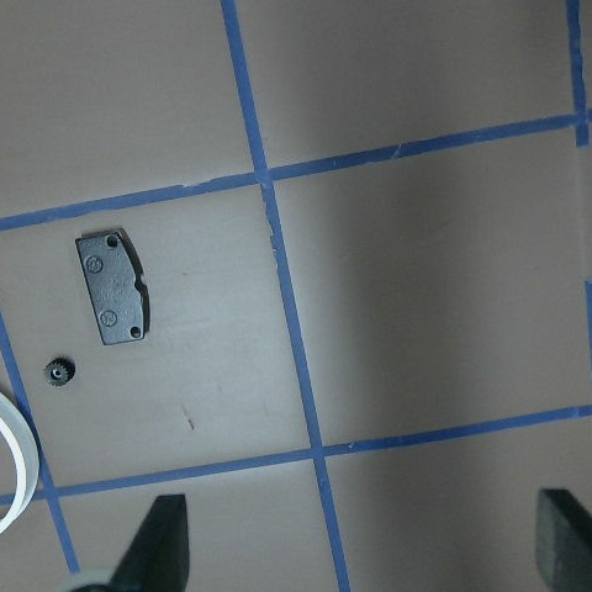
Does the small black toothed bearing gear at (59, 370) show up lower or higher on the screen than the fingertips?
The small black toothed bearing gear at (59, 370) is higher in the picture.
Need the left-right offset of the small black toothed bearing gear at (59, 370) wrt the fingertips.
Looks like 0.223 metres to the left.
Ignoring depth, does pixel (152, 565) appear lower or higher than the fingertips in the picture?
Pixel (152, 565) is lower in the picture.
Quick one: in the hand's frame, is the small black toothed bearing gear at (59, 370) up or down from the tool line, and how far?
You'd move 0.037 metres down.
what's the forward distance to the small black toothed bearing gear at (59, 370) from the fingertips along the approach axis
Approx. 0.304 metres.
